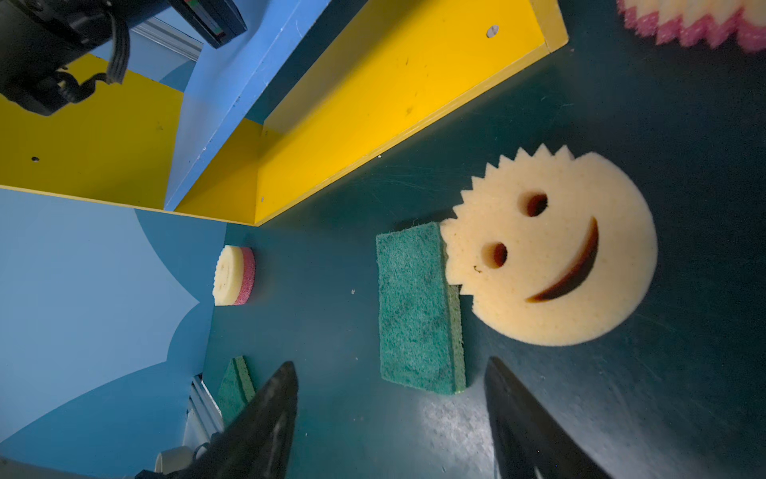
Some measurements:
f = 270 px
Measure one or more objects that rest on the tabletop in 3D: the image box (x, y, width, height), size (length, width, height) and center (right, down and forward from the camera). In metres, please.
yellow smiley face sponge: [440, 145, 217, 201], [0.096, 0.094, 0.040], [0.094, 0.003, 0.159] m

